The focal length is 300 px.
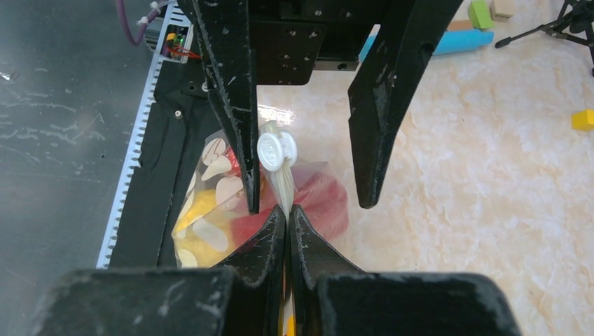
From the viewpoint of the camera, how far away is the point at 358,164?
166 mm

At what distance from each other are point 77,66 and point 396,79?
1.460 feet

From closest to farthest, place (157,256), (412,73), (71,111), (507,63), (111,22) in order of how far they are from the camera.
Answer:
(412,73), (157,256), (71,111), (111,22), (507,63)

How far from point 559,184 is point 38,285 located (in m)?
0.72

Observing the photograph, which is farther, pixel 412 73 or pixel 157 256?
pixel 157 256

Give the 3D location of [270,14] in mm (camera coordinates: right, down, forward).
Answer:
(-13, -72, 138)

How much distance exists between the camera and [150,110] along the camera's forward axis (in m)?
0.40

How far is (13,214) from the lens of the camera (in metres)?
0.35

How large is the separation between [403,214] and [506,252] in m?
0.16

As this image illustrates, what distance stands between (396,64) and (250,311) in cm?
11.7

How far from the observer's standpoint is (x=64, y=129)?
1.249ft

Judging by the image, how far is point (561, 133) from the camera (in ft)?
1.62

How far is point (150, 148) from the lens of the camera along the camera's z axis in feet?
1.28

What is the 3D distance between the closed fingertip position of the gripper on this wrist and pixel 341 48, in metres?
0.10

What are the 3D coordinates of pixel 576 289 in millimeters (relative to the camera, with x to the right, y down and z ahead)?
(403, 172, 433)

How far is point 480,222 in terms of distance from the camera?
1.429 ft

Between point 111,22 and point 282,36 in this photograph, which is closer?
point 282,36

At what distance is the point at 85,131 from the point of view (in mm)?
384

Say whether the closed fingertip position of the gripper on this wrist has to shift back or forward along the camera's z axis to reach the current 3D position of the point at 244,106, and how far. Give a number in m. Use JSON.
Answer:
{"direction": "back", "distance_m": 0.023}

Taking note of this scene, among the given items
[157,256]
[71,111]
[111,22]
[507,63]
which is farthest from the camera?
[507,63]

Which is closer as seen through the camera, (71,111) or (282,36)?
(282,36)

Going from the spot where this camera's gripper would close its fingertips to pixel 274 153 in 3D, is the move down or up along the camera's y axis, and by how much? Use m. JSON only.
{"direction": "up", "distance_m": 0.027}

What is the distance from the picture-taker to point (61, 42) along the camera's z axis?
0.41m

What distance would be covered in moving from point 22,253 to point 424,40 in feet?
1.49

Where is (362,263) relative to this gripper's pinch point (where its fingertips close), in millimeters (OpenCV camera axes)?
(90, 103, 250)

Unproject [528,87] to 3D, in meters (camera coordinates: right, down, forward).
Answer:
(0.390, -0.140, 0.505)

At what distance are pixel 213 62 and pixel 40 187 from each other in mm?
375
